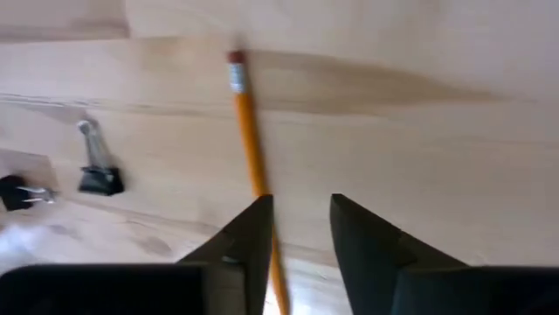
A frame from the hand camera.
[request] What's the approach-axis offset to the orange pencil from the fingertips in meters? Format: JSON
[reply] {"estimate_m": 0.057}
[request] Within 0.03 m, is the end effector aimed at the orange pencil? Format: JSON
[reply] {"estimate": false}
